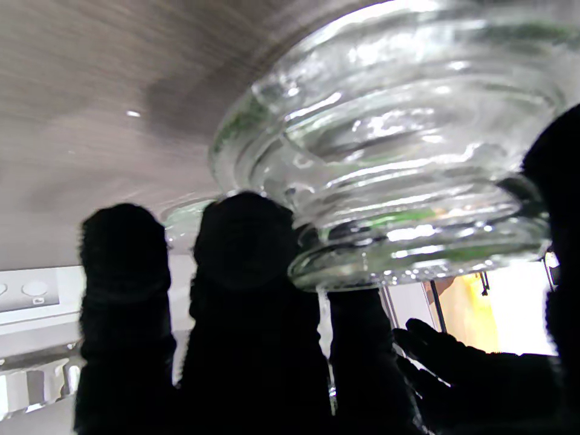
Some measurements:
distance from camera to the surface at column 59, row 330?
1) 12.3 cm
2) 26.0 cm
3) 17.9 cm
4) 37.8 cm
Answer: 4)
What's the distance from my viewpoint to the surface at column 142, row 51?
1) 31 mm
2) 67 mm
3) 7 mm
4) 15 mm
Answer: 2)
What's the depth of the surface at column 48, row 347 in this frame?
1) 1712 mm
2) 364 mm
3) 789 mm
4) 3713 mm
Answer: 2)
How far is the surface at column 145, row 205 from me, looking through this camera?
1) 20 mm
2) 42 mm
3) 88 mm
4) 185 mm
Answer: 4)
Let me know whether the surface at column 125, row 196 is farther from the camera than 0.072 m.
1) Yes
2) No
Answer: 1)
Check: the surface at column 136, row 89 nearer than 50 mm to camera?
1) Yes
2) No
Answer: 2)
